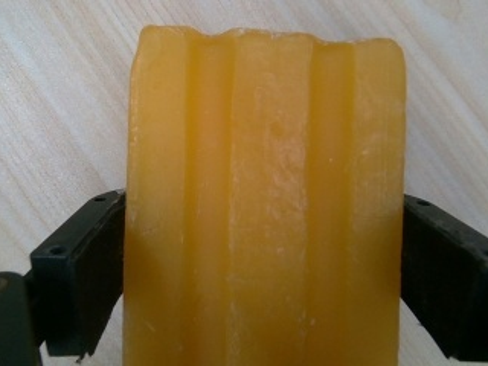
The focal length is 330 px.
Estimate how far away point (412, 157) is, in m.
0.12
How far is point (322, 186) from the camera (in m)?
0.07
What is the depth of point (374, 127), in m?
0.07
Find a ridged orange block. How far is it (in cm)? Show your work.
Pixel: (258, 191)
Edges: (127, 195), (402, 203)
Span in pixels = √((402 - 127)² + (203 - 195)²) = 275 px
True span ≈ 6.3 cm
Depth = focal length × true span / span in pixels = 330 × 6.3 / 275 = 7.6 cm
